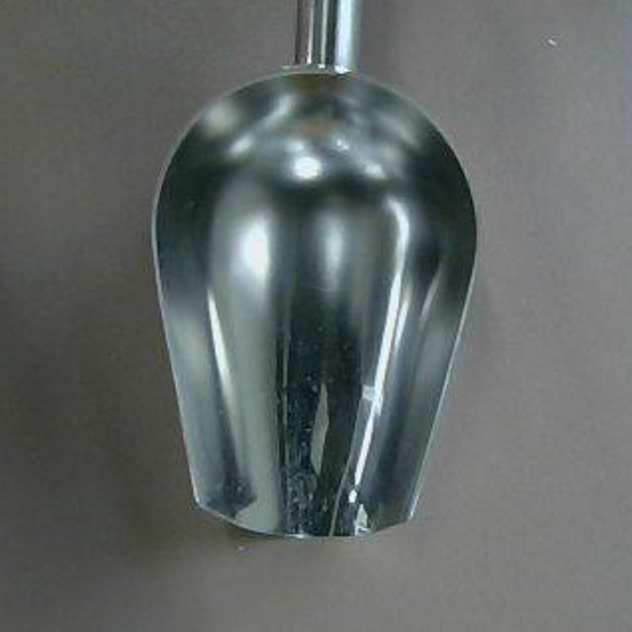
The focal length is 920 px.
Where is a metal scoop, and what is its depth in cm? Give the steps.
Location: (314, 214)
Opposite edges: (154, 245), (473, 245)
Size in pixels = 473 − 154 = 319 px
Actual size ≈ 9.5 cm
Distance from the camera = focal length × actual size ÷ size in pixels = 920 × 9.5 ÷ 319 = 27.4 cm
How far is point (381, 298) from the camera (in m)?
0.290
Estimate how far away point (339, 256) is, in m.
0.288
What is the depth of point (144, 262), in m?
0.312
